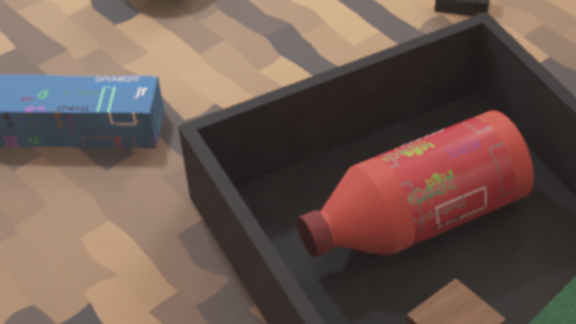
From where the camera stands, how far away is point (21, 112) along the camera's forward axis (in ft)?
2.84

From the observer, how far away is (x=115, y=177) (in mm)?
863

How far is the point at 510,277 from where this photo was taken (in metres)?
0.77

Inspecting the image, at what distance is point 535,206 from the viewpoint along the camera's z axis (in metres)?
0.82

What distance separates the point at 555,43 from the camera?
951mm

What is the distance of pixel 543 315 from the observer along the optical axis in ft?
2.33

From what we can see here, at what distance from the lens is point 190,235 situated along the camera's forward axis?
81.8 cm

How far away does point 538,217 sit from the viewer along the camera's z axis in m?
0.81
